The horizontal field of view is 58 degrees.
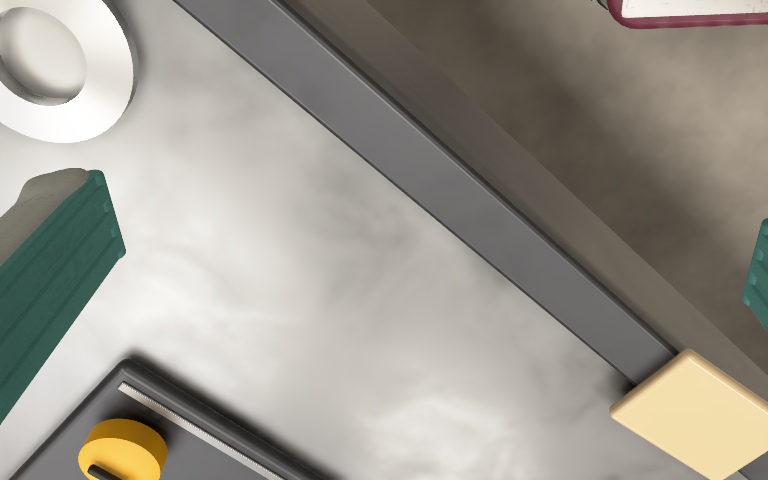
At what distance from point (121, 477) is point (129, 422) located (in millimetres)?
35

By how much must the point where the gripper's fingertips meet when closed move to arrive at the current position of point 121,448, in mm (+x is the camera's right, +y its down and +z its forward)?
(-171, 136, 301)

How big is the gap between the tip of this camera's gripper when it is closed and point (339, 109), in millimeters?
223

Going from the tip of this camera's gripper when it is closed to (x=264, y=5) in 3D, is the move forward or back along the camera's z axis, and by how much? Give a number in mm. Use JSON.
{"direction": "forward", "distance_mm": 188}

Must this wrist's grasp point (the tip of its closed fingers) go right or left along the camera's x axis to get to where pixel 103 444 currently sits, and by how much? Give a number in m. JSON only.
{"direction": "left", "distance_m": 0.182}

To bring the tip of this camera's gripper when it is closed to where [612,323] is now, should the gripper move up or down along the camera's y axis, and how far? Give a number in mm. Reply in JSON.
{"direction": "down", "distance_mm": 55}

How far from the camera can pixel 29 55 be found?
0.344 metres

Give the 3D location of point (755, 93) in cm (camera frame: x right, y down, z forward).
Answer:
(64.1, -25.3, 120.2)

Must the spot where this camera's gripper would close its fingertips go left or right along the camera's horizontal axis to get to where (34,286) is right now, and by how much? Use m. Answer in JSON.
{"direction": "left", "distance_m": 0.063}

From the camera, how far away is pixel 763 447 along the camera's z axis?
43.8cm

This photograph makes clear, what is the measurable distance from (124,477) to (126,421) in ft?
0.114

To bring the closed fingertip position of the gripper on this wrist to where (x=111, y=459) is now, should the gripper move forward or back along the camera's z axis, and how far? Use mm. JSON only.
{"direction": "forward", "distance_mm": 302}

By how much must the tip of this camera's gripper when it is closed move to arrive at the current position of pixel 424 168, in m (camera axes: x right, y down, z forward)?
(0.012, -0.030, 0.228)

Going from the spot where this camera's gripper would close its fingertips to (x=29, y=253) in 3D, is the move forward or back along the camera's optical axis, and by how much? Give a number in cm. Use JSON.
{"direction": "back", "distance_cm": 2.4}

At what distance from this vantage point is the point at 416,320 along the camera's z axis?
42.0 cm

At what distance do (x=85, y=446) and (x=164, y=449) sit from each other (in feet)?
0.156

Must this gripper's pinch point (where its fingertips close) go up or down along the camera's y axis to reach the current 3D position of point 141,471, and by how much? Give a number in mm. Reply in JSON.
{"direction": "down", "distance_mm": 152}

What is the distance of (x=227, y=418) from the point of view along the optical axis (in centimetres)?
46.8

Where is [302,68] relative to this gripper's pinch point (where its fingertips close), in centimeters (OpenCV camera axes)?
(-4.8, -7.5, 20.3)

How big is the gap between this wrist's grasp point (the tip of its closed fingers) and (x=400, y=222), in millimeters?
255
